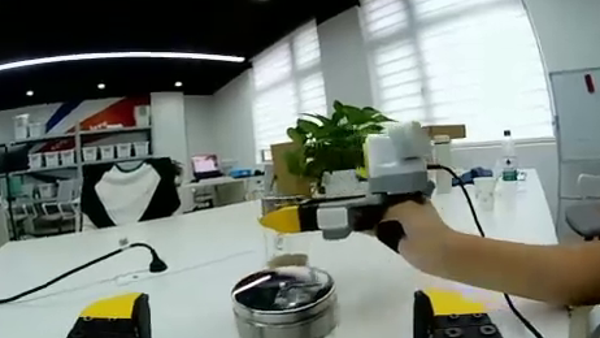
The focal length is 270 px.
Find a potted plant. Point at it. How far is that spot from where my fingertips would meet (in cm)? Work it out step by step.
Where the fingertips would meet: at (278, 281), depth ≈ 12.4 cm
Potted plant: at (329, 155), depth ≈ 88.6 cm
Forward = object depth - fingertip depth = 88.6 - 12.4 = 76.2 cm
Right of the fingertips ≈ 15.1 cm
Down from the fingertips ≈ -11.7 cm
Total distance = √(forward² + right² + down²) = √(76.2² + 15.1² + (-11.7)²) = 78.6 cm
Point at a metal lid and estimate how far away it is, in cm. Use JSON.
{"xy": [285, 307], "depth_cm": 11.0}
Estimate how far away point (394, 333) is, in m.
0.232
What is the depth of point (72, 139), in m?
3.823
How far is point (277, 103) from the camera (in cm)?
390.2
